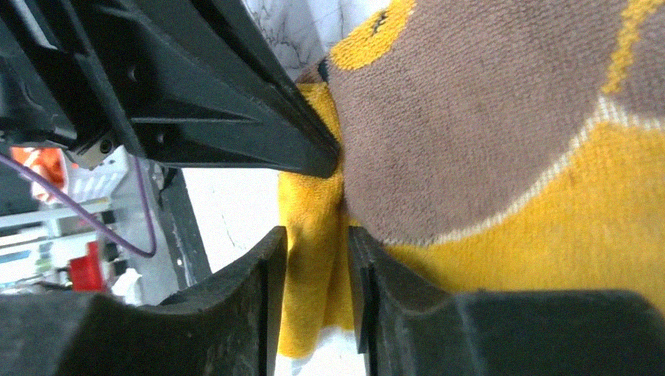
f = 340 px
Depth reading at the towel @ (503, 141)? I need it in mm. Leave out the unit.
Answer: 92
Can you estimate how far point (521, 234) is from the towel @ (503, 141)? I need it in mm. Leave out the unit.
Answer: 26
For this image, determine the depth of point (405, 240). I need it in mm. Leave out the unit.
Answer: 120
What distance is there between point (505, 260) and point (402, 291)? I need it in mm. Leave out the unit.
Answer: 39
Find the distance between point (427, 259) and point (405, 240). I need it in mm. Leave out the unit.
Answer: 10
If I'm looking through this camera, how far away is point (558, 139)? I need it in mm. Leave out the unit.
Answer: 83
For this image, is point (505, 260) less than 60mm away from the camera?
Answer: No
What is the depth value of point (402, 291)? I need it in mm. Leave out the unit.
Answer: 76
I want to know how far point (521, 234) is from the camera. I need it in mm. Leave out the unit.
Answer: 92
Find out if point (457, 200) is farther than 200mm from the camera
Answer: No
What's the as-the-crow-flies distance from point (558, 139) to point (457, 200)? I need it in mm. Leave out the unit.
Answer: 32
